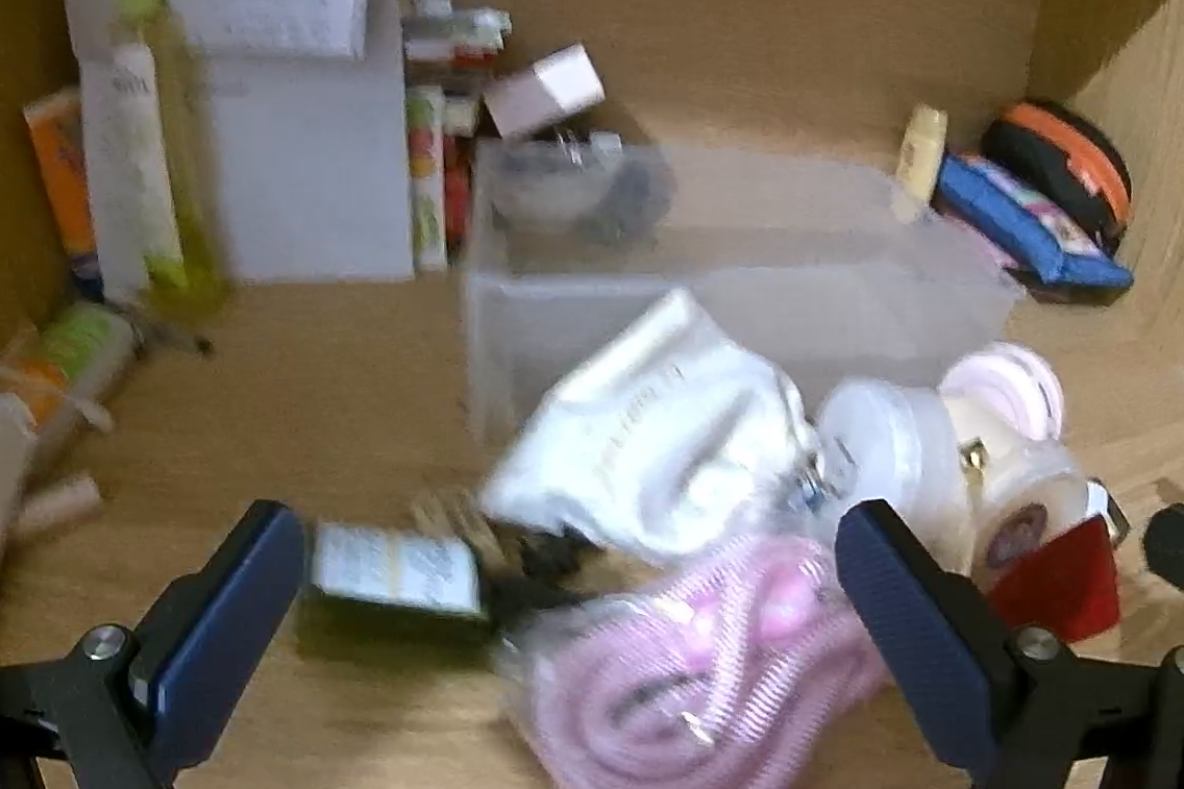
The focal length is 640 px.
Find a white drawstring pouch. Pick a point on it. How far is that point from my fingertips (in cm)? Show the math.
Where the fingertips would meet: pixel (570, 490), depth: about 13.1 cm
White drawstring pouch: pixel (677, 442), depth: about 20.0 cm
Forward = object depth - fingertip depth = 20.0 - 13.1 = 6.9 cm
Right of the fingertips: about 3.4 cm
Down from the fingertips: about 0.3 cm
Straight-line distance = sqrt(forward^2 + right^2 + down^2) = sqrt(6.9^2 + 3.4^2 + 0.3^2) = 7.7 cm
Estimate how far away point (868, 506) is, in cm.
10.1
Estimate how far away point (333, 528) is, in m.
0.158
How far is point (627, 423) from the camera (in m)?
0.204
